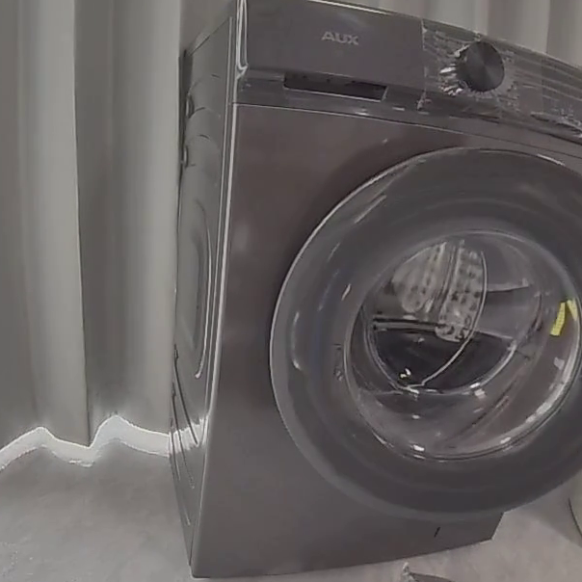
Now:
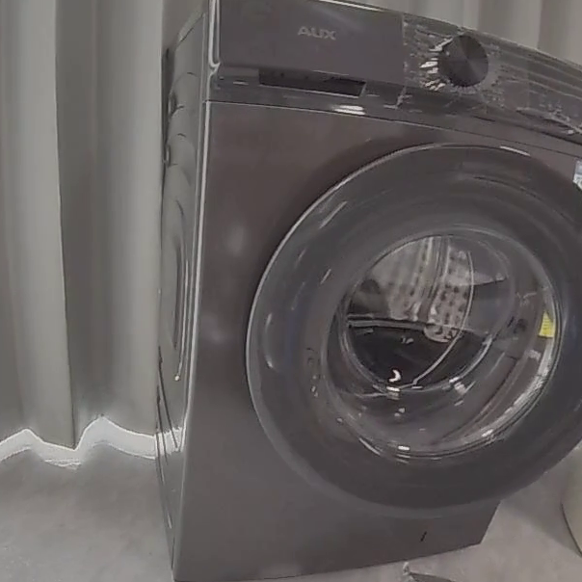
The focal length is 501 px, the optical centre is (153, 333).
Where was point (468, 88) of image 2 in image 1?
[485, 92]
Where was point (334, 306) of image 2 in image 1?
[358, 308]
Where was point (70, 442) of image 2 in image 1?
[85, 440]
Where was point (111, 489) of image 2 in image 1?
[126, 487]
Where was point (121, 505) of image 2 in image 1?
[137, 502]
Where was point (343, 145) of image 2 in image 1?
[359, 148]
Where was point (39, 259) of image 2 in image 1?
[56, 258]
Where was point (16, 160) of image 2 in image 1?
[34, 159]
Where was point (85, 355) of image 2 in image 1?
[100, 353]
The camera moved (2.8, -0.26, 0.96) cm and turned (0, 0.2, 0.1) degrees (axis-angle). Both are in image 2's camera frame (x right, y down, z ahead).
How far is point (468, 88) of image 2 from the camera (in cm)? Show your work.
Same point in image 1: (485, 92)
Lens distortion: too large to triangulate
Estimated depth ≈ 47.9 cm
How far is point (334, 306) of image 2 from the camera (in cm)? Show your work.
Same point in image 1: (358, 308)
Lens distortion: too large to triangulate
Estimated depth ≈ 56.4 cm
